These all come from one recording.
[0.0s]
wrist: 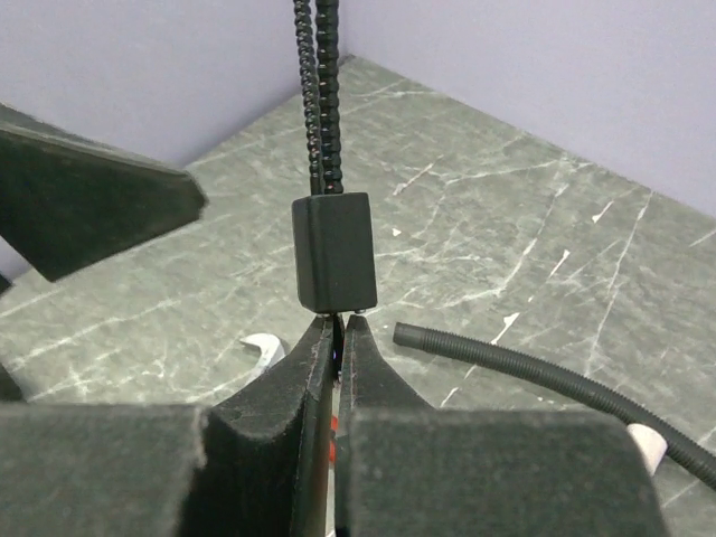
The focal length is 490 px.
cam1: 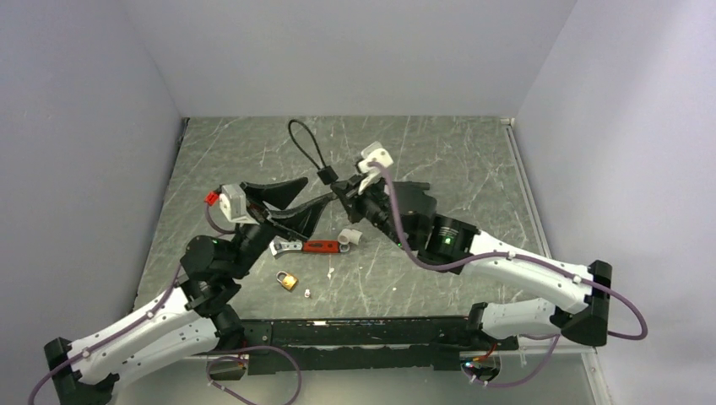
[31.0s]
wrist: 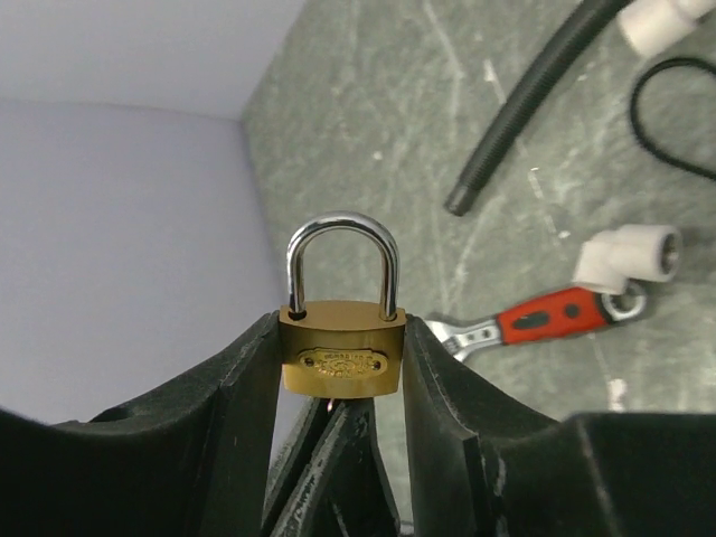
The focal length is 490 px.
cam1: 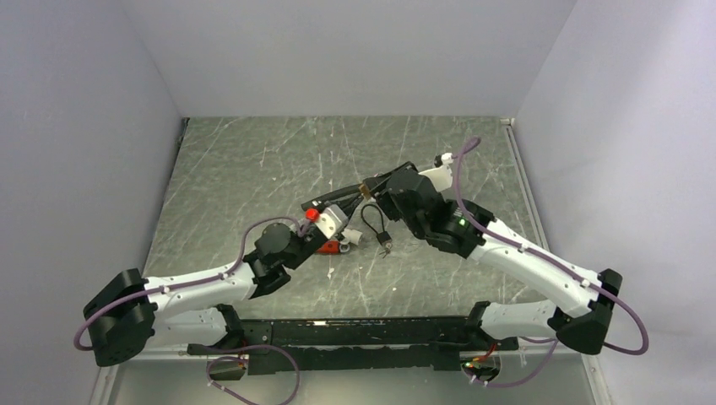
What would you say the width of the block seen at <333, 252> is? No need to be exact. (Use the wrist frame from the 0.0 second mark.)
It's about 2 cm across.
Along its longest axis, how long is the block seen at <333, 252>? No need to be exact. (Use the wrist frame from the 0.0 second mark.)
Probably 3 cm.
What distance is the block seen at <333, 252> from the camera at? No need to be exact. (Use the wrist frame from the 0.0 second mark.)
About 13 cm.
